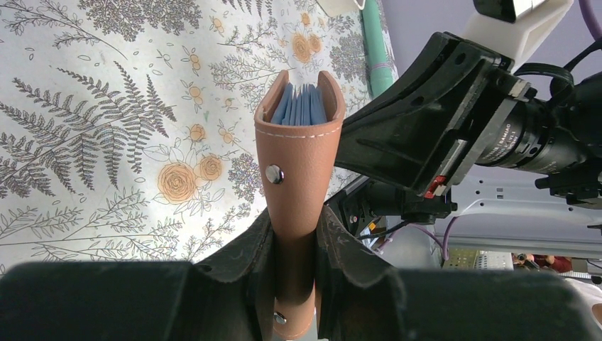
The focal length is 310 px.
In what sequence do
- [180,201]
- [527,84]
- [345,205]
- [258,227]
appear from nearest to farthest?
[258,227] < [527,84] < [180,201] < [345,205]

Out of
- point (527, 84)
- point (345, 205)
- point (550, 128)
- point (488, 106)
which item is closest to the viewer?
point (527, 84)

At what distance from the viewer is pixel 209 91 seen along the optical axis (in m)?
0.337

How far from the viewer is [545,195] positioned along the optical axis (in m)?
0.430

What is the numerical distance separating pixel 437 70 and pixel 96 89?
0.876ft

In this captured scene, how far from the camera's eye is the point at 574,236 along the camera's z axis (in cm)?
65.5

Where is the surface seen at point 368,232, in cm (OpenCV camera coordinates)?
(12.6, 11.2, 58.2)

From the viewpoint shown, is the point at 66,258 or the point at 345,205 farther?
the point at 345,205

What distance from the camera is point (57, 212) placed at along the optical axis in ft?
0.742

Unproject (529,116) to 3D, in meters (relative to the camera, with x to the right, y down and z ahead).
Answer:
(0.155, -0.039, 0.207)

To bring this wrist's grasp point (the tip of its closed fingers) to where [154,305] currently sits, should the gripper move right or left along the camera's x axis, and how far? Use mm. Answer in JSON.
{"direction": "left", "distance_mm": 16}

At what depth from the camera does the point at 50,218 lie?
0.223m

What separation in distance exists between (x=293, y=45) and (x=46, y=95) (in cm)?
31.9

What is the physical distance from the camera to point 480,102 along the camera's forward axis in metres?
0.193

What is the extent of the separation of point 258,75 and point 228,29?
0.209 feet

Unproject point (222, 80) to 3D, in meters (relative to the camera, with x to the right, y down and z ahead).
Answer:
(-0.092, -0.108, 0.352)

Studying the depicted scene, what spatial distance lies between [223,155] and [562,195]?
1.065 feet

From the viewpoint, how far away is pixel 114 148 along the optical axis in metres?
0.260

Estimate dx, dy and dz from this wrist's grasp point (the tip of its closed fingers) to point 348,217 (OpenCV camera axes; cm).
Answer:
(8.1, 5.4, 36.6)

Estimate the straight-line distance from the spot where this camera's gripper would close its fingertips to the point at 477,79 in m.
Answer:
0.133

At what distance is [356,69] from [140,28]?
411 millimetres

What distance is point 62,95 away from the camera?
0.235 metres

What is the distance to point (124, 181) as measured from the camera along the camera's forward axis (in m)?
0.263

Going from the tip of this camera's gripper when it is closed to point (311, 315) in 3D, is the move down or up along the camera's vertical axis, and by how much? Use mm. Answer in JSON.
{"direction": "down", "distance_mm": 47}

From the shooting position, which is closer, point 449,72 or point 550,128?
point 449,72

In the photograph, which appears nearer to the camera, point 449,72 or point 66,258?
point 449,72

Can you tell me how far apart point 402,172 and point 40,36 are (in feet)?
0.952
